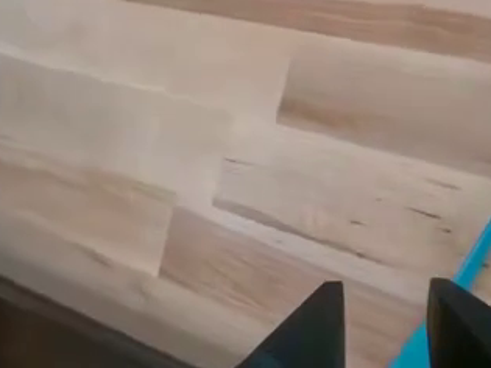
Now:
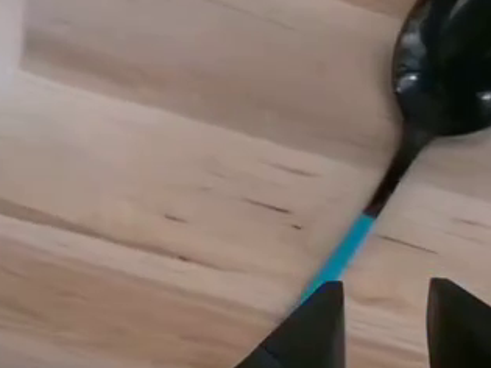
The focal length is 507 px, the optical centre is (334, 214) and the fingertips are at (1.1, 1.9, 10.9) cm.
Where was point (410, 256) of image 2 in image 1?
out of view
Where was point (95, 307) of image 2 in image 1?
[293, 293]
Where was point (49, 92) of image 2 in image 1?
[288, 135]
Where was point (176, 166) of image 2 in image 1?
[361, 182]
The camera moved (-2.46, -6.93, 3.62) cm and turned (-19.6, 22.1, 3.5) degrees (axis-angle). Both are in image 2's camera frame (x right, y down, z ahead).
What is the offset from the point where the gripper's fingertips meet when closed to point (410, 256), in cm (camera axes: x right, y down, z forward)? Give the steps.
In image 1: out of view, so can't triangulate
Estimated depth ≈ 16.7 cm
Right of the camera = (x − centre x) × depth / focal length = (410 − 334) × 16.7 / 507 = 2.5 cm
Down from the camera = (y − centre y) × depth / focal length = (256 − 214) × 16.7 / 507 = 1.4 cm
From the fingertips = (right, down, depth) − fingertips = (2.5, 1.4, 16.7) − (1.1, 1.9, 10.9) = (1.4, -0.5, 5.8) cm
If I closed now, would that point be between the fingertips? no
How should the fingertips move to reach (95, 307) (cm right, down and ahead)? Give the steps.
In image 1: (293, 293)
Lens distortion: small
With the camera's turn undone = (293, 293) rotated by (19.6, -22.1, -3.5) degrees = (76, 124)
Parallax in y = 124 − 307 = -183 px
Pixels from centre = 124 − 214 = -90 px
Depth = (focal length × move down − pixels from centre × move ahead) / parallax = (507 × (-6.93) − (-90) × 3.62) / (-183) = (-3513.51 − (-325.8)) / (-183) = -3187.71 / (-183) = 17.4 cm
Right of the camera = (x − centre x) × depth / focal length = (95 − 334) × 17.4 / 507 = -8.2 cm
Down from the camera = (y − centre y) × depth / focal length = (307 − 214) × 17.4 / 507 = 3.2 cm
From the fingertips = (right, down, depth) − fingertips = (-8.2, 3.2, 17.4) − (1.1, 1.9, 10.9) = (-9.3, 1.3, 6.5) cm
If I closed now, would that point be between the fingertips? no
